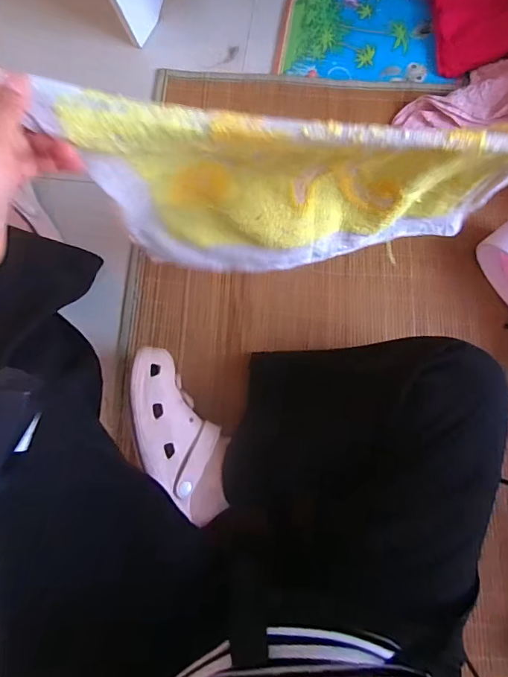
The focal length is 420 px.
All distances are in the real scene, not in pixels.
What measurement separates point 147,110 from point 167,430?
1.310 ft

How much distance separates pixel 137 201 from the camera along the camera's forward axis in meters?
0.375

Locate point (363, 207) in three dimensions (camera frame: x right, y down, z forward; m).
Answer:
(0.128, -0.156, 0.456)

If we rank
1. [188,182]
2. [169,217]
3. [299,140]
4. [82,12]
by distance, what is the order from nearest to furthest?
[299,140], [188,182], [169,217], [82,12]

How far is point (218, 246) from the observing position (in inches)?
19.60

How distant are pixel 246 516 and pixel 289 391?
16.2 cm

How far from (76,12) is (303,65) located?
571mm

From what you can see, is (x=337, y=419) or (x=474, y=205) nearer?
(x=474, y=205)

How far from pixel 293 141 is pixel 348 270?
38.8cm

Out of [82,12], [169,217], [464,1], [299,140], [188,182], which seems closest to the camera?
[299,140]

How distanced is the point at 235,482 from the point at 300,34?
0.716 meters

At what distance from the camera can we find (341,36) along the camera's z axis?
2.062ft

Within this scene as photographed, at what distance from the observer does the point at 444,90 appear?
0.585 m

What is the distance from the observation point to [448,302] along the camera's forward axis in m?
0.594

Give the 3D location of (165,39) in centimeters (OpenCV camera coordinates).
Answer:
(-15.5, -53.0, 67.4)

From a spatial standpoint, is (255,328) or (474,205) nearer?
(474,205)

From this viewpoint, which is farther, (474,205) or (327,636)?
(474,205)

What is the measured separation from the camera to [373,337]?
60.5cm

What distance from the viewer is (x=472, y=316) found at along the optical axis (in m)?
0.586

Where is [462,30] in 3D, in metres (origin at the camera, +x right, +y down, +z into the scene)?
(0.357, -0.529, 0.591)

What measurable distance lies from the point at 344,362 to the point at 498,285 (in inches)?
9.93

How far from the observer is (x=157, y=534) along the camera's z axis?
595 mm

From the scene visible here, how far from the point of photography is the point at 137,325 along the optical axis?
655 millimetres
